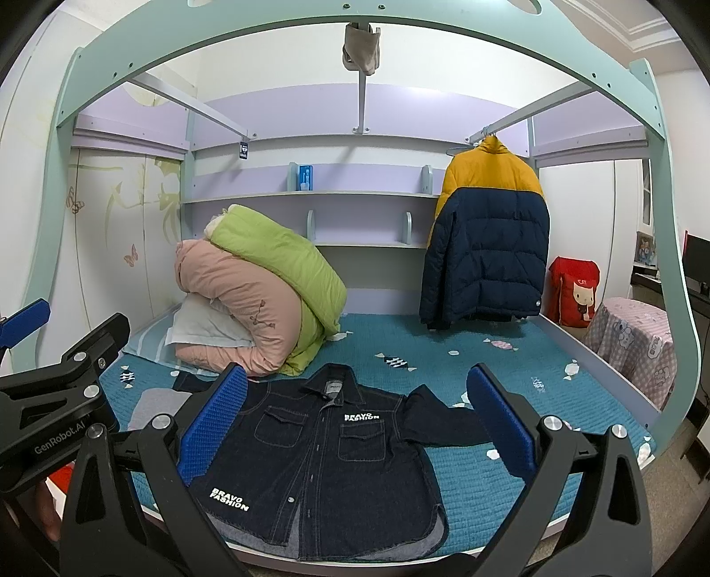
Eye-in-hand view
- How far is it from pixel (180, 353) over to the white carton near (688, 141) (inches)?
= Can't see any white carton.
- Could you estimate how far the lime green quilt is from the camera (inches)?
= 37.8
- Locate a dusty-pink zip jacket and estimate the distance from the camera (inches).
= Not in view.
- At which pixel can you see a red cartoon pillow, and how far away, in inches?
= (574, 291), 47.4 inches
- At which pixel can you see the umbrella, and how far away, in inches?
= Umbrella not visible.
